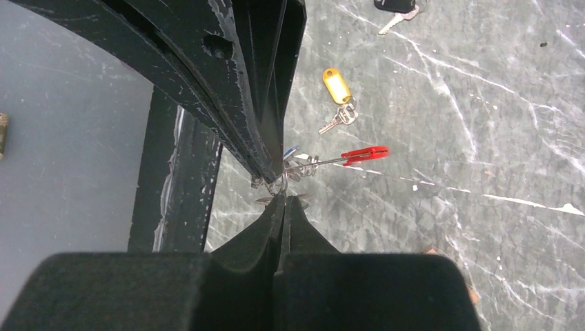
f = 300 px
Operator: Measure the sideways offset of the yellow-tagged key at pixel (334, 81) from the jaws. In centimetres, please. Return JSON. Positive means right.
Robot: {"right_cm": 5.0}
